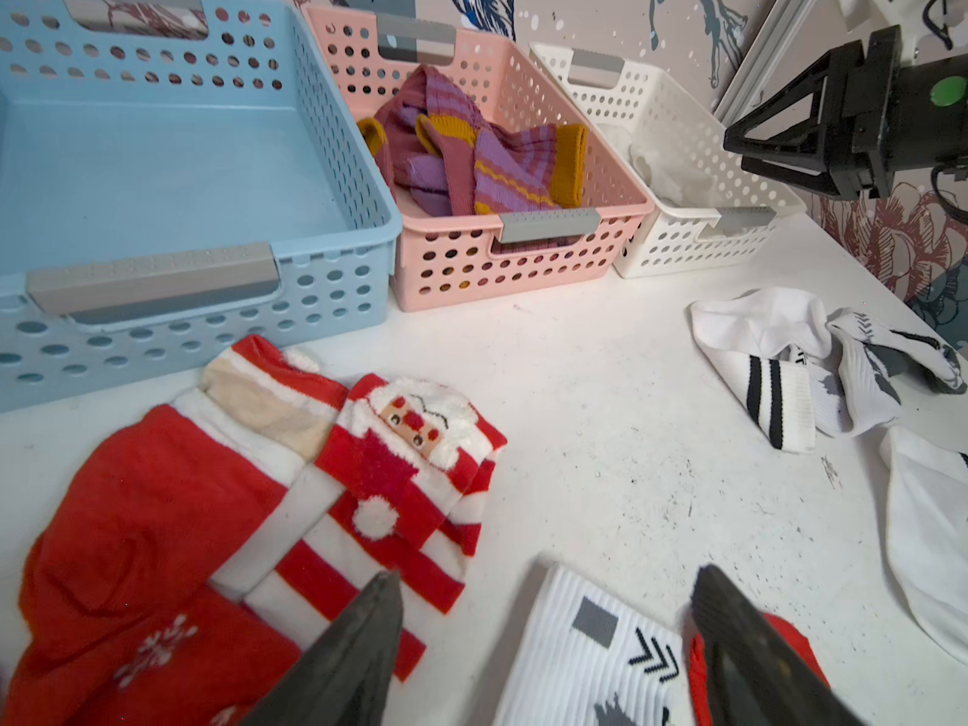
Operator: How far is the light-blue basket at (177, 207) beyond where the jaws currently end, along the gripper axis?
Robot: roughly 24.1 centimetres
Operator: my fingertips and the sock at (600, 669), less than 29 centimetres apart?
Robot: yes
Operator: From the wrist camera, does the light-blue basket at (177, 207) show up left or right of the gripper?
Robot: left
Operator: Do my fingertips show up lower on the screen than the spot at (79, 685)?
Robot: no
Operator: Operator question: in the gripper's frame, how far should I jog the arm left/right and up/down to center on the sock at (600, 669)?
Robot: 2.8 centimetres to the right, then 12.9 centimetres down
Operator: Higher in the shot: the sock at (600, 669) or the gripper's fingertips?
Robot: the gripper's fingertips
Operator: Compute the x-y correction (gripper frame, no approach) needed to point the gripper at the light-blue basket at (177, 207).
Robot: 25.8 centimetres to the left, then 4.3 centimetres up
